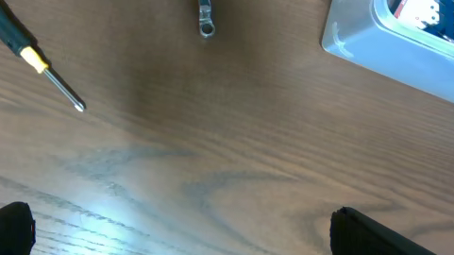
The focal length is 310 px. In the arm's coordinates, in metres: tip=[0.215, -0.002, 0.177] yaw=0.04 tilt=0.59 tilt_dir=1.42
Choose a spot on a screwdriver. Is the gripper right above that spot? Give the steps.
Screwdriver: at (21, 47)
Going straight down, the gripper lands at: (155, 174)
Error right in the picture ≈ -0.121 m
Error up in the picture ≈ 0.111 m
Picture right, in the arm's axes = (cos(yaw), sin(yaw)) = (cos(0.04), sin(0.04)) = (0.999, 0.040)
Picture up, in the arm's axes = (-sin(yaw), cos(yaw)) = (-0.040, 0.999)
Move = error right * picture right + error up * picture up = -0.121 * (0.999, 0.040) + 0.111 * (-0.040, 0.999) = (-0.125, 0.106) m
Target = tip + move = (0.215, -0.002) + (-0.125, 0.106) = (0.090, 0.104) m
Length of the move = sqrt((-0.125)^2 + 0.106^2) = 0.164 m
Lined up (within 0.02 m)? 0.164 >= 0.02, so no
